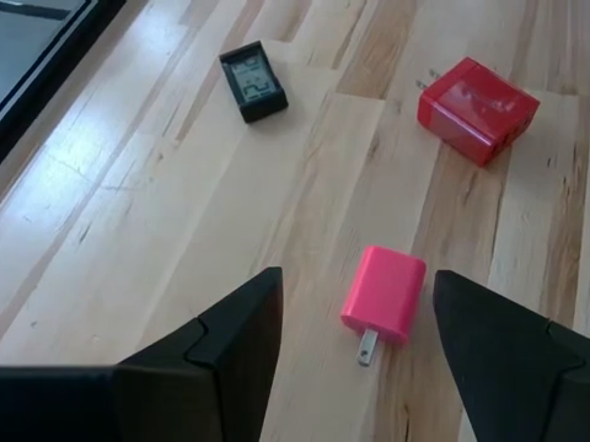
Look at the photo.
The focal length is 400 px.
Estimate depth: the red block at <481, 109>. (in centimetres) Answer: Maybe 23.1 centimetres.
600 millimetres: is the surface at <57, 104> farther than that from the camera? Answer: No.
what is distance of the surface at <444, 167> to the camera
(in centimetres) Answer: Looks like 24.8 centimetres.
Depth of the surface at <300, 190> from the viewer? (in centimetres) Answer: The depth is 26.2 centimetres.
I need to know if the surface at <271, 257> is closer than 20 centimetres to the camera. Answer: No.
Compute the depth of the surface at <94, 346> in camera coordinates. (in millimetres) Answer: The depth is 242 millimetres.
